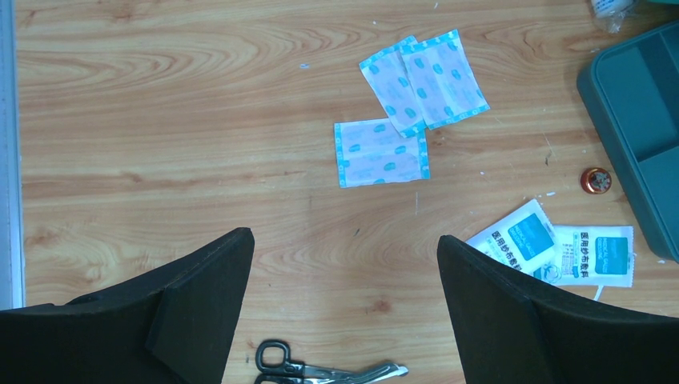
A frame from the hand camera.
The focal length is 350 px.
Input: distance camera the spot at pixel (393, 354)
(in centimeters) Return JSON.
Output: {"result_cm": 33.0}
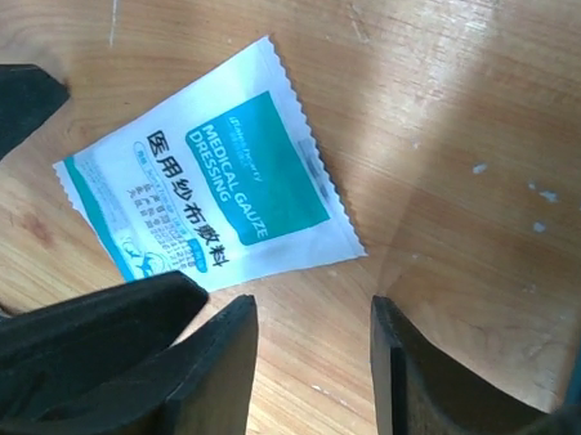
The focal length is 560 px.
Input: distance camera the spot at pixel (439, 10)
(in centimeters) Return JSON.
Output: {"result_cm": 11.0}
